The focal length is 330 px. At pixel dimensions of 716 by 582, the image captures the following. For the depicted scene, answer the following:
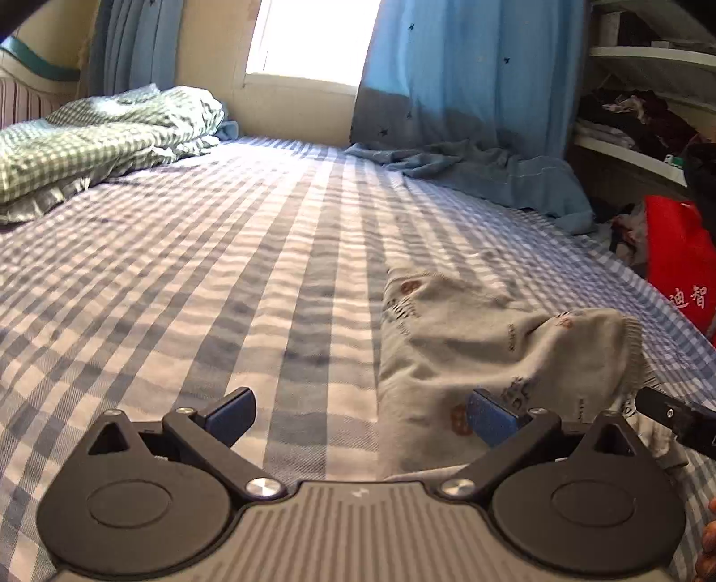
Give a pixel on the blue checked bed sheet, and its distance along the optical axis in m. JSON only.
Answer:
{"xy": [224, 269], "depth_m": 0.307}

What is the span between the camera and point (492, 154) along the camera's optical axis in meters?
1.224

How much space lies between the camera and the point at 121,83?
2.744 feet

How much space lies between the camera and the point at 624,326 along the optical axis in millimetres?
235

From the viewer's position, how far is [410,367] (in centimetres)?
19.3

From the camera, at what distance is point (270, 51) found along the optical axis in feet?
3.520

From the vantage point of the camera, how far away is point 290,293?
0.297m

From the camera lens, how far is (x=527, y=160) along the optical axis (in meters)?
1.123

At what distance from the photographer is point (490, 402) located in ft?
0.358

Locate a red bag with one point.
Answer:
(680,255)

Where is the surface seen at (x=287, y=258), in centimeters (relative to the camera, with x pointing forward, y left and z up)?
(35.3, 8.2, 5.6)

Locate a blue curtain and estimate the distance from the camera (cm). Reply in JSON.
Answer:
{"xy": [470, 90], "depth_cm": 113.6}

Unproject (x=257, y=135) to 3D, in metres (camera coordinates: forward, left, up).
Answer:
(1.203, 0.440, 0.728)

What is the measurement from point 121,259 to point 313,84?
1190mm

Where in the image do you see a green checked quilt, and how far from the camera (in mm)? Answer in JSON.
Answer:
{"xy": [103, 134], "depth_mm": 457}

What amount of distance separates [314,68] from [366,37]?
259 mm

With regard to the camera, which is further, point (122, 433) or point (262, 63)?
point (262, 63)

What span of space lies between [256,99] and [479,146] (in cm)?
96.9

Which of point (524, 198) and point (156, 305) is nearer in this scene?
point (156, 305)

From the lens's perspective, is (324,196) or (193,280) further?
(324,196)

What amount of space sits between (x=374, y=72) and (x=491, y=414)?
1.384m
